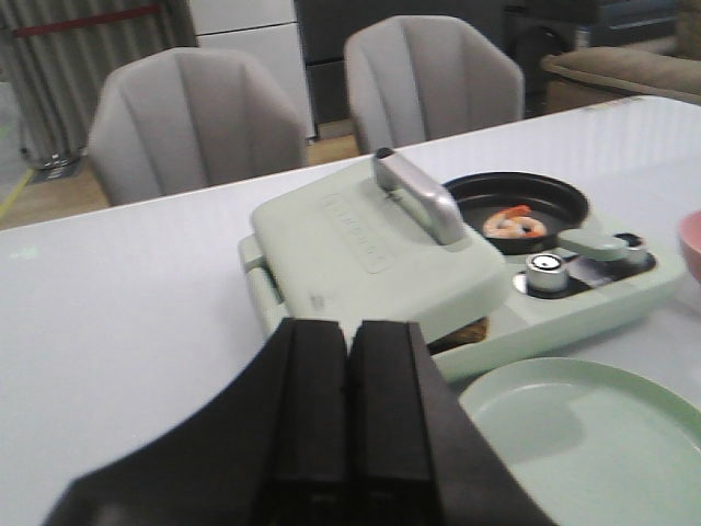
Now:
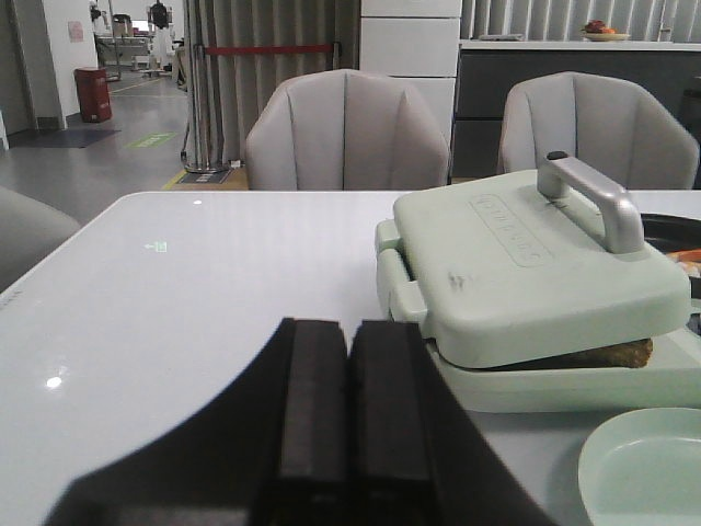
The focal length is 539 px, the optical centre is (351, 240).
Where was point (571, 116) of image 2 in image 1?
[408, 60]
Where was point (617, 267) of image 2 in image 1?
[447, 259]
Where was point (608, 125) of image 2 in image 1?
[442, 63]
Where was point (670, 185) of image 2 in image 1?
[504, 113]
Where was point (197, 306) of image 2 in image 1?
[73, 365]
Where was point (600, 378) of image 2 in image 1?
[451, 356]
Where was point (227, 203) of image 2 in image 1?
[80, 231]
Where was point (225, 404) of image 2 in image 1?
on the gripper
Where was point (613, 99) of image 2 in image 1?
[442, 37]
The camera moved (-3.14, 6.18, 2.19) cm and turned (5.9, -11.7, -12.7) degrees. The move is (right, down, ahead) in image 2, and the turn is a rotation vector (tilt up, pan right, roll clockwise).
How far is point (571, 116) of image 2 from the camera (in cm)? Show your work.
Match in image 1: (408, 60)
Lens distortion: small
Without the rotation = (408, 60) rotated by (-5.9, 11.7, 12.7) degrees = (553, 142)
Disparity in y = 142 - 116 = 26 px
Pixels from centre = 142 - 240 = -98 px
Depth = (focal length * move down - pixels from centre * move ahead) / disparity = (539 * 6.18 - (-98) * 2.19) / 26 = (3331.02 - (-214.62)) / 26 = 3545.64 / 26 = 136.4 cm
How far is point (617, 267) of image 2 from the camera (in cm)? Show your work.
Match in image 1: (447, 259)
Lens distortion: small
Without the rotation = (447, 259) rotated by (-5.9, 11.7, 12.7) degrees = (554, 353)
Disparity in y = 353 - 267 = 86 px
Pixels from centre = 353 - 240 = 113 px
Depth = (focal length * move down - pixels from centre * move ahead) / disparity = (539 * 6.18 - 113 * 2.19) / 86 = (3331.02 - 247.47) / 86 = 3083.55 / 86 = 35.9 cm
